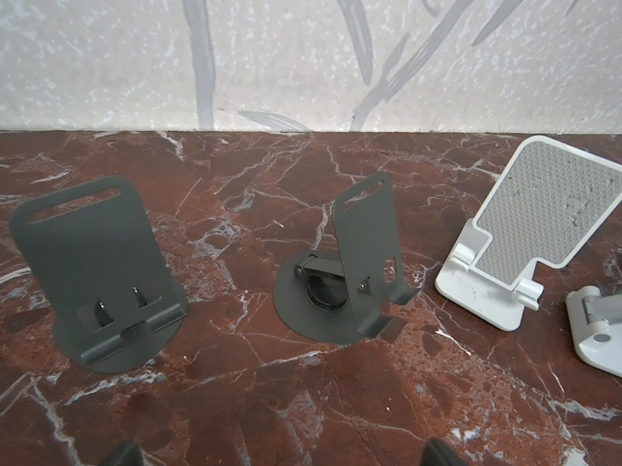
From the lens, the round stand at (324, 326) is about 9.4 inches away.
The physical length of the black stand at (92, 255) comes to roughly 4.3 inches.
